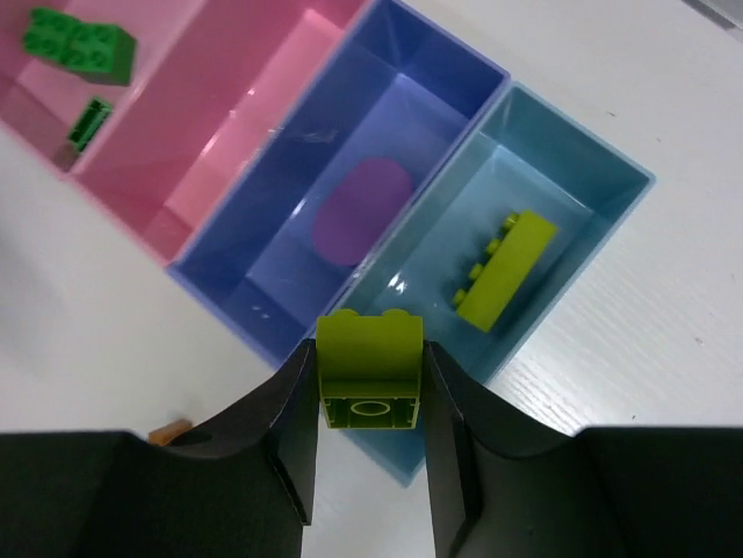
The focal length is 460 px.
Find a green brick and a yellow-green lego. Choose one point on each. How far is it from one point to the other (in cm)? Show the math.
Green brick: at (99, 52), depth ≈ 28.8 cm
Yellow-green lego: at (369, 355), depth ≈ 13.6 cm
Offset across the image ≈ 24.3 cm
Depth offset = 28.8 - 13.6 = 15.2 cm
Straight-line distance = √(offset across the image² + depth offset²) = √(24.3² + 15.2²) = 28.7 cm
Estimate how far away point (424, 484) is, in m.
0.26
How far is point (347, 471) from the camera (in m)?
0.27
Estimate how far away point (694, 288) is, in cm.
24.8
